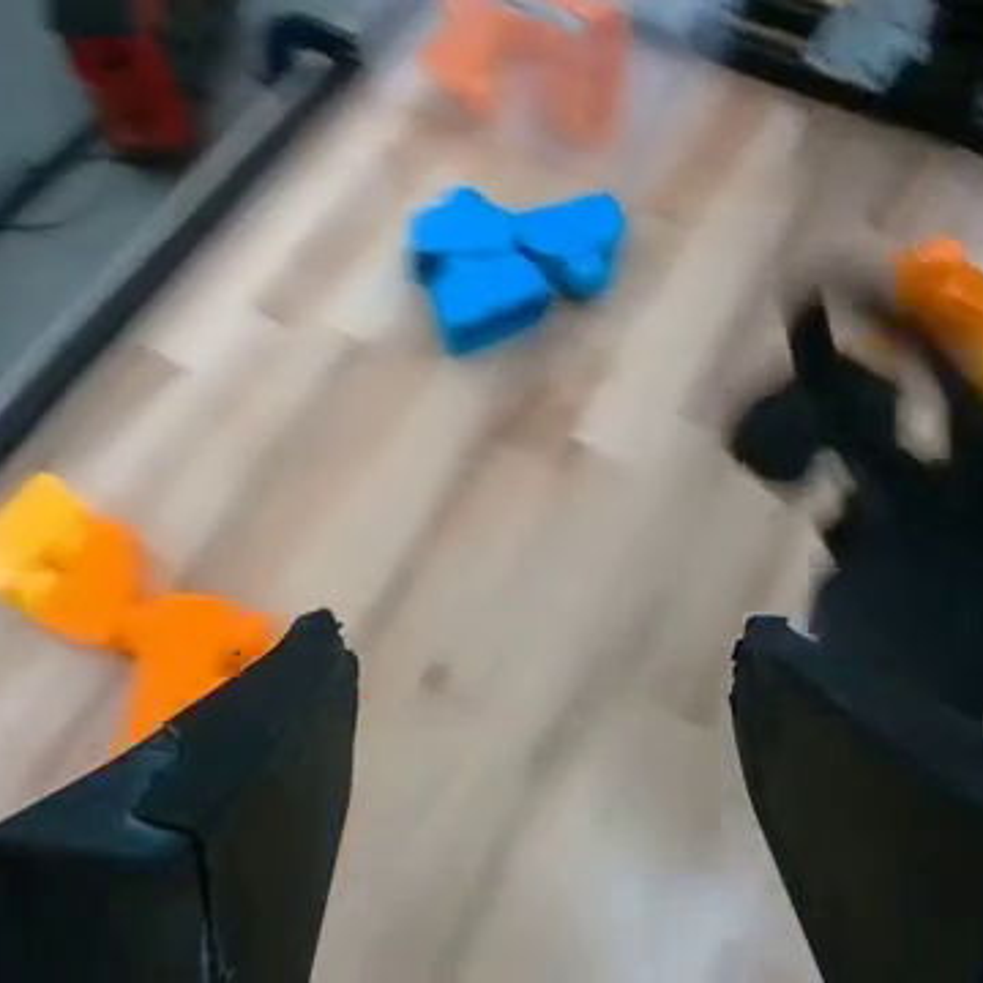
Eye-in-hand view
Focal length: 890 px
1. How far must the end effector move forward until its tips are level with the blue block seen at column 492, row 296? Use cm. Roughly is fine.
Close to 42 cm.
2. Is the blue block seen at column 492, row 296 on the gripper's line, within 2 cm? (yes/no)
Yes
